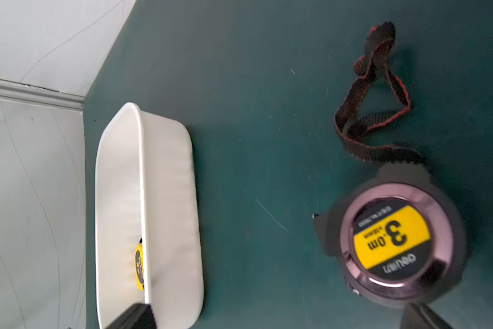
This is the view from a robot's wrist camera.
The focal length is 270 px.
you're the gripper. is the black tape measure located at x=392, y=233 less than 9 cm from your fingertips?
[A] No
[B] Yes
[B]

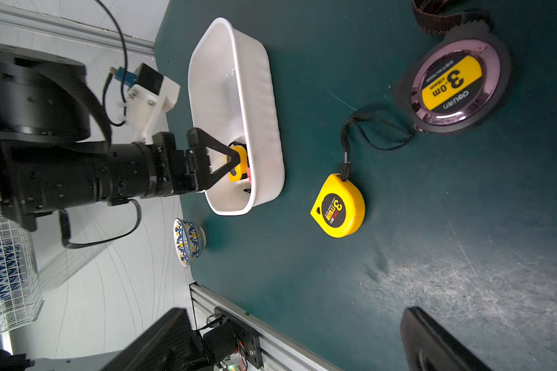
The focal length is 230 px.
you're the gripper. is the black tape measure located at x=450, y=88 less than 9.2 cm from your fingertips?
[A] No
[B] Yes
[A]

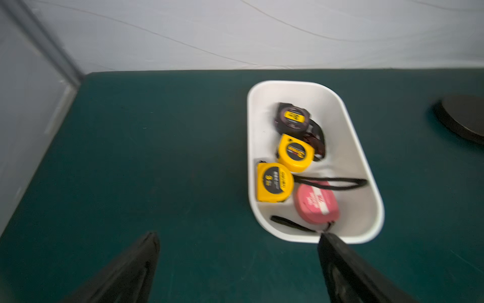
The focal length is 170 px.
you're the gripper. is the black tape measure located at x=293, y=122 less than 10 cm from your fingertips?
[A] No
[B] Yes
[A]

